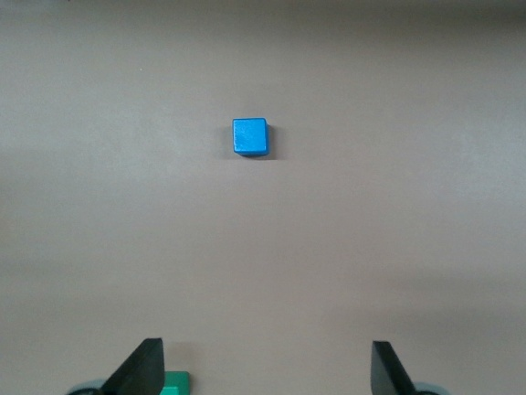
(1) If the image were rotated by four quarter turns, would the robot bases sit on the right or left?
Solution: left
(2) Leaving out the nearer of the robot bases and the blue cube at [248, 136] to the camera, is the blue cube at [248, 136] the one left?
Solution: yes
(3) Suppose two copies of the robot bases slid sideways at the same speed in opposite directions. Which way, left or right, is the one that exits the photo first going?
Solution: left
